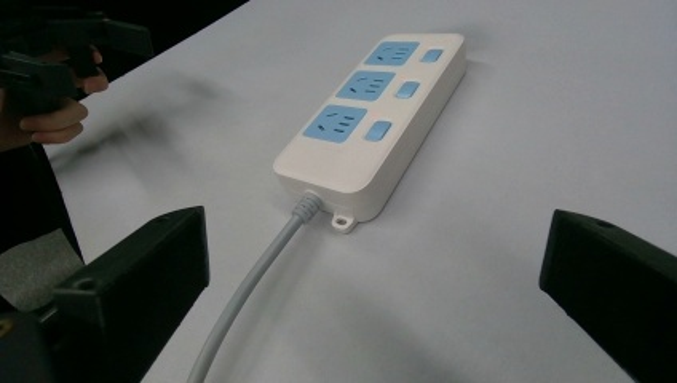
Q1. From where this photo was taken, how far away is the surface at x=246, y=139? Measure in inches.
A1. Somewhere near 11.9 inches.

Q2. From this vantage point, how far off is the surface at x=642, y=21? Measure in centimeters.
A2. Around 24.8 centimeters.

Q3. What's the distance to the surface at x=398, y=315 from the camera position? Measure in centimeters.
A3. That's 16.5 centimeters.

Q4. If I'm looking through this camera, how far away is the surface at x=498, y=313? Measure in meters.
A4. The camera is 0.152 meters from the surface at x=498, y=313.

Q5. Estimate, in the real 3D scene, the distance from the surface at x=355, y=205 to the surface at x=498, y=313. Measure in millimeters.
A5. 87 millimeters or so.

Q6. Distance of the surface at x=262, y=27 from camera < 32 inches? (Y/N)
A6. Y

